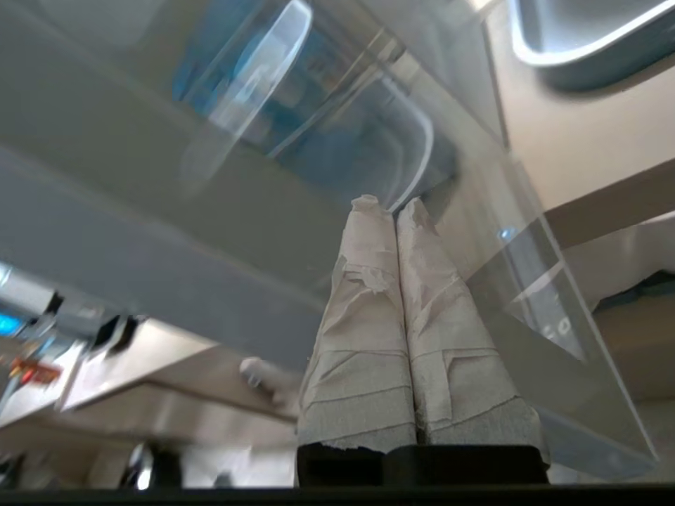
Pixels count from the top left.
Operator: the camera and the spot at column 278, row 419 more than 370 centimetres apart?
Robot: No
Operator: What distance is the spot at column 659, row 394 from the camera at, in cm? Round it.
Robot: 100 centimetres
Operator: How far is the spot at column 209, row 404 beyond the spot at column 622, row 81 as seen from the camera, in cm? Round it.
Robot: 96 centimetres
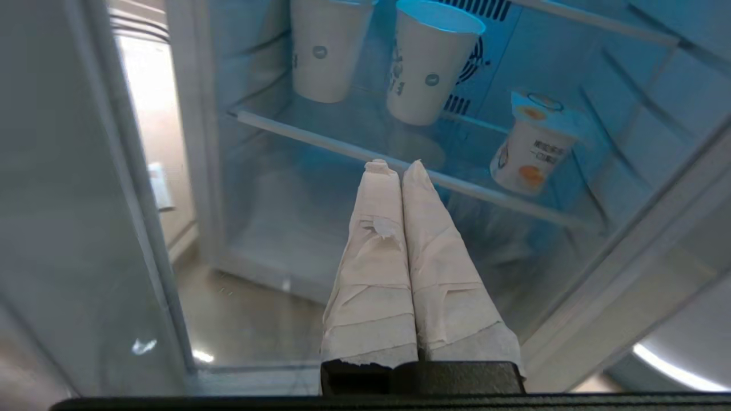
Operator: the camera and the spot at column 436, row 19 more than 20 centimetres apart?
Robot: Yes
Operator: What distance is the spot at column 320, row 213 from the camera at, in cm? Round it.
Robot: 45 centimetres
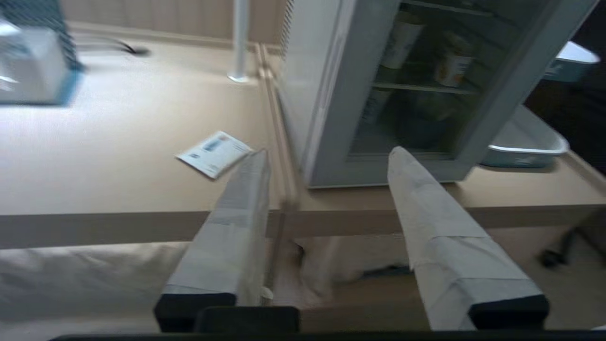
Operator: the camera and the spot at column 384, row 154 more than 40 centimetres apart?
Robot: Yes
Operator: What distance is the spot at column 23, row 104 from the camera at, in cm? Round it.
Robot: 64 centimetres
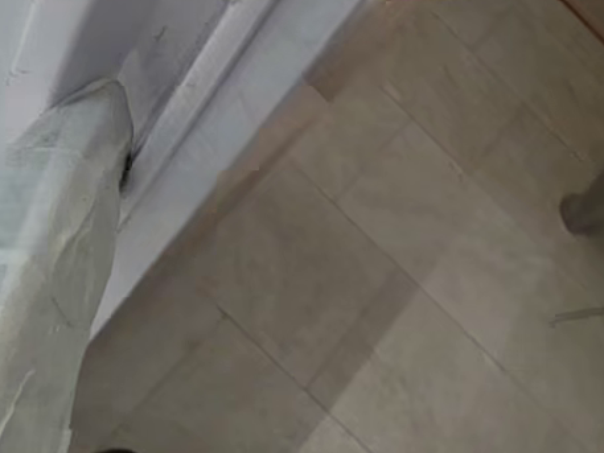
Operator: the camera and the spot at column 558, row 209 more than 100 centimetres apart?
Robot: Yes
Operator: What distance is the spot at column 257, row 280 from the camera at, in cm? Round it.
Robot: 131 centimetres
